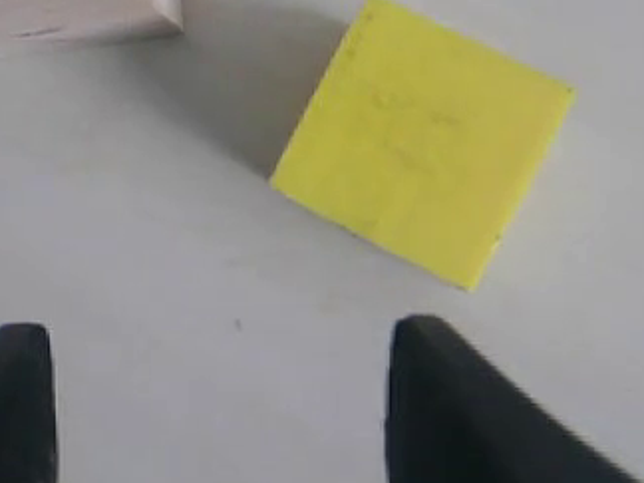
- What's the z-distance of point <328, 201> from the camera? Reply in plain English.
- 265 mm.
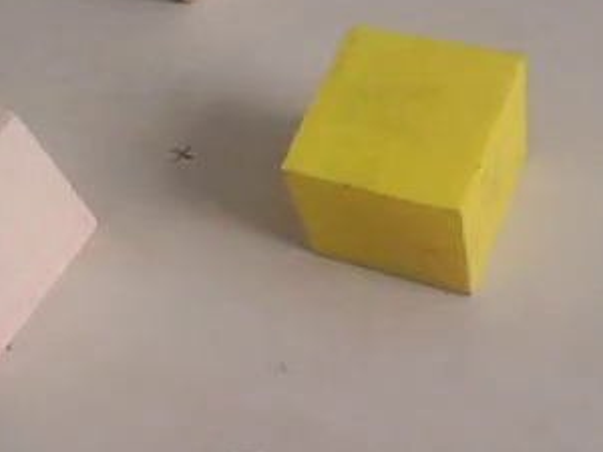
- What's the z-distance of point <197, 442> from the camera? Reply in plain English.
- 345 mm.
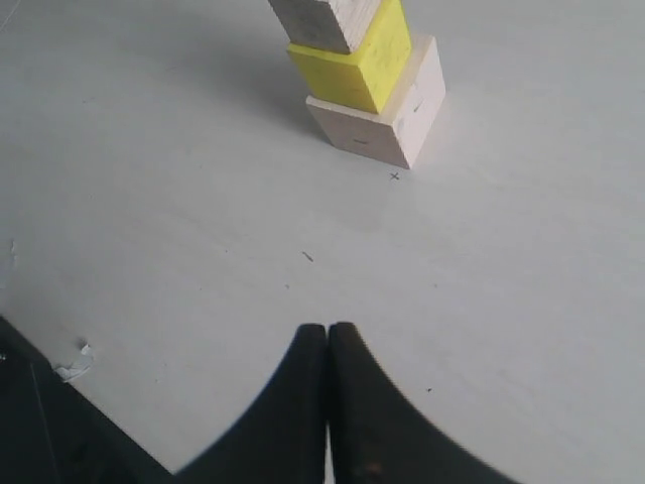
- What's the z-distance of point <350, 81> from the camera? Reply in plain English.
- 348 mm.
